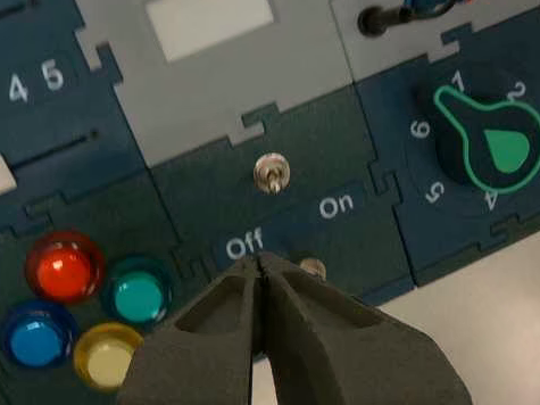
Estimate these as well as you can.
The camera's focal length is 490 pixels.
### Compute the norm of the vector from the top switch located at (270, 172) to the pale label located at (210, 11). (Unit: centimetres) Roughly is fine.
about 7cm

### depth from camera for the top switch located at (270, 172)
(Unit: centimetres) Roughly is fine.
about 22cm

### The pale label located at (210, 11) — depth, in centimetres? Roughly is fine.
about 20cm

